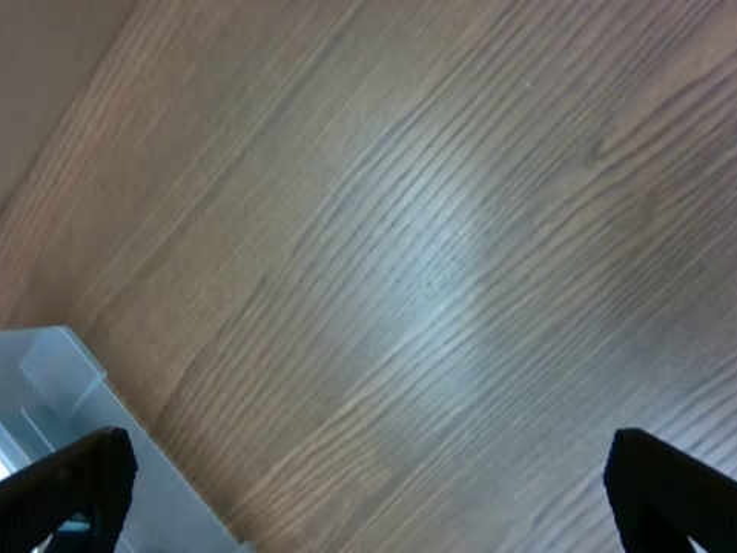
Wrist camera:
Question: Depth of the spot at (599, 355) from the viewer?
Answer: 35.7 centimeters

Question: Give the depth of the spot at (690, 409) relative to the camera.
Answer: 34.4 centimeters

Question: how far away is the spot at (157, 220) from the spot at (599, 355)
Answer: 38.1 centimeters

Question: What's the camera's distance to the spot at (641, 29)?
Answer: 33.3 centimeters

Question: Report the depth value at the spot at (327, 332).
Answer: 41.0 centimeters

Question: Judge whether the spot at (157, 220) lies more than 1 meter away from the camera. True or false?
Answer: false

